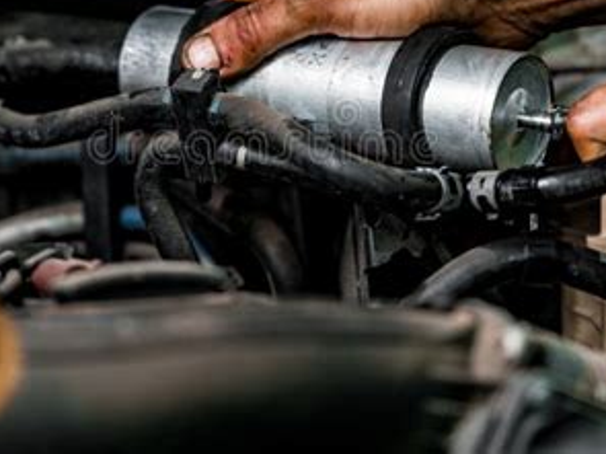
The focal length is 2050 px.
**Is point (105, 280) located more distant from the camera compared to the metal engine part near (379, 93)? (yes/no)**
no

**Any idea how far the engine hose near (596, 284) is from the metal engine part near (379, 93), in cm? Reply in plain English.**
Roughly 12.6 centimeters in a straight line.

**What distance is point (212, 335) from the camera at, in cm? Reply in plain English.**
It's 64.7 centimeters away.

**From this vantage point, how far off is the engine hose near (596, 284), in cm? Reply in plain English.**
Looks like 88.1 centimeters.

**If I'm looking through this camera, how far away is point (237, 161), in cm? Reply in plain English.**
90.2 centimeters, roughly.

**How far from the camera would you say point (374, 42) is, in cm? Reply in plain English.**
Maybe 94.3 centimeters.

